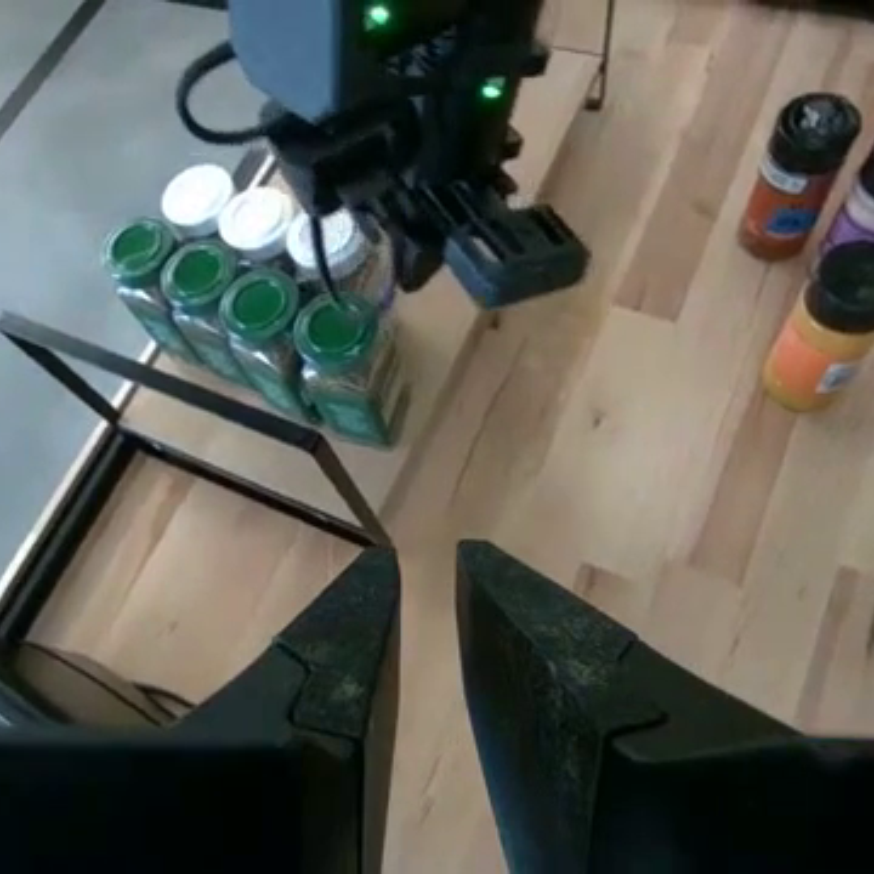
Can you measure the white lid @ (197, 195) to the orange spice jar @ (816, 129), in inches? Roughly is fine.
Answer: roughly 14in
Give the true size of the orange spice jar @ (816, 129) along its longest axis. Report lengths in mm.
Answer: Roughly 109mm.
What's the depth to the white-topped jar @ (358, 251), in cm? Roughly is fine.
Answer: Roughly 42cm from the viewpoint.
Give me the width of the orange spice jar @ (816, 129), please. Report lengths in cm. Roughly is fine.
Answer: My estimate is 4cm.
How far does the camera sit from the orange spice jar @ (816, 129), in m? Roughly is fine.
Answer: 0.44m.
